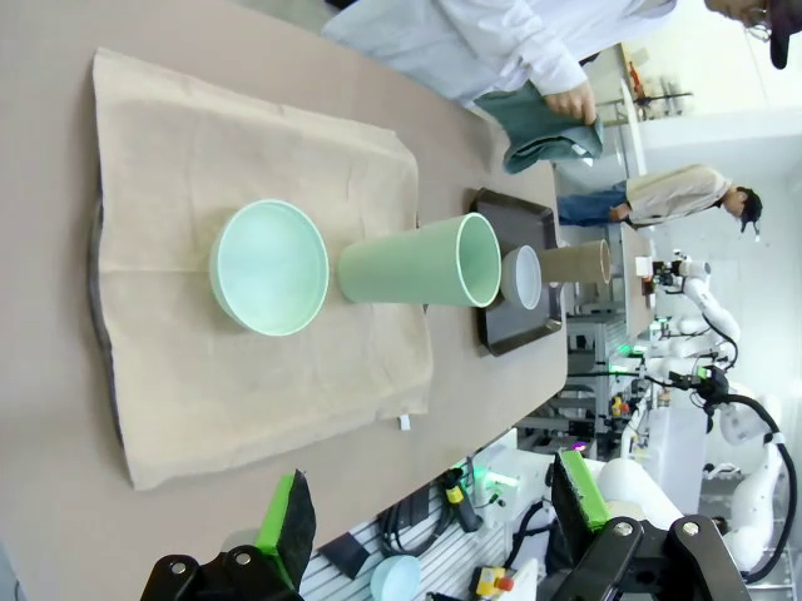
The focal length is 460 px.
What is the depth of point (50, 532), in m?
0.241
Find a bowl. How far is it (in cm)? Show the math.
Pixel: (268, 262)
Opposite edges: (269, 200), (269, 334)
Apparent span = 334 - 200 = 134 px
Real span ~ 11.5 cm
Distance = focal length * real span / apparent span = 460 * 11.5 / 134 = 39.5 cm
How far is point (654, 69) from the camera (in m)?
4.255
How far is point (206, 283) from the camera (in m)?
0.365
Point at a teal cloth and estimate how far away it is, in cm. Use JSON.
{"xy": [541, 134], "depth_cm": 74.1}
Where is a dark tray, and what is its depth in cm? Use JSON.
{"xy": [508, 326], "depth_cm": 84.2}
